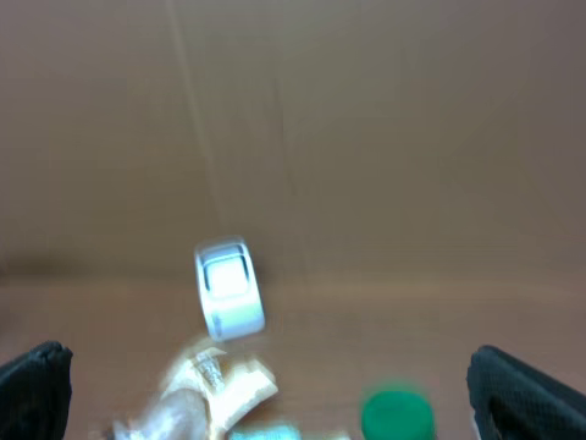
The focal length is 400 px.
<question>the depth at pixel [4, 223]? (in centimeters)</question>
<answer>87.1cm</answer>
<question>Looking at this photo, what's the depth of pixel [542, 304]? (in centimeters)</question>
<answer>56.6cm</answer>
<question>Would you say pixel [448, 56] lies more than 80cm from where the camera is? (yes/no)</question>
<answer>no</answer>
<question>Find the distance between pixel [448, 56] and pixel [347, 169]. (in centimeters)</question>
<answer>20.7cm</answer>
